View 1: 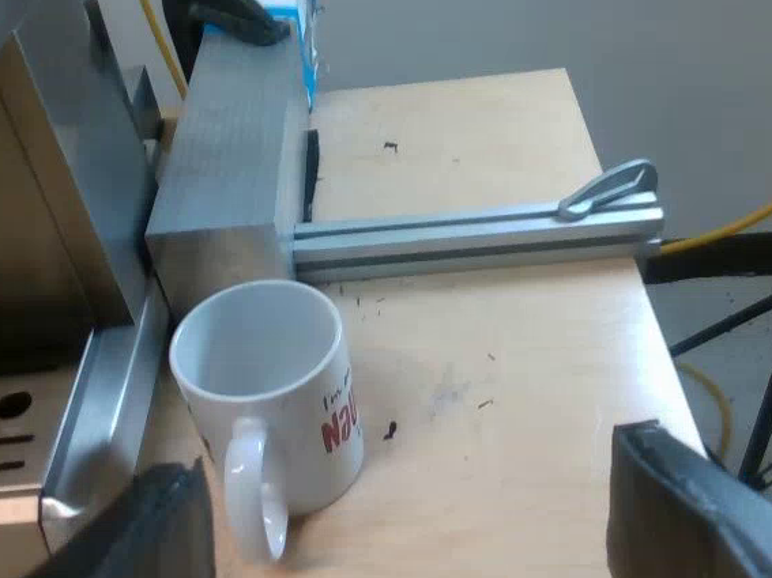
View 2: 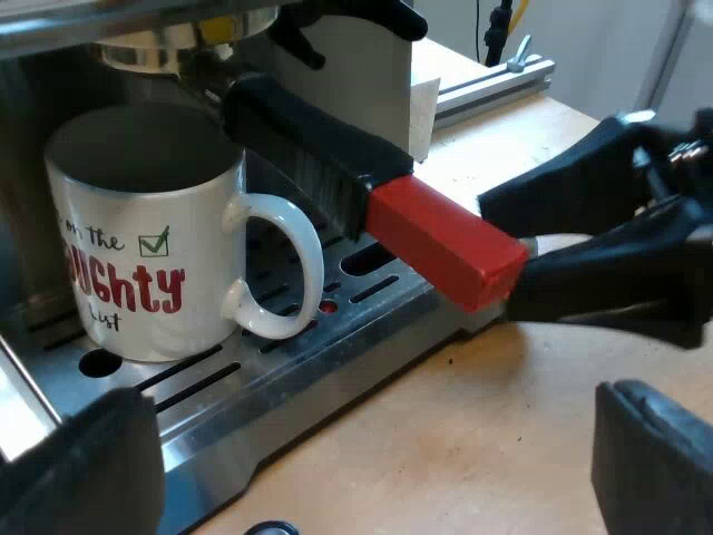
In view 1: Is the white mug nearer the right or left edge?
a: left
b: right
a
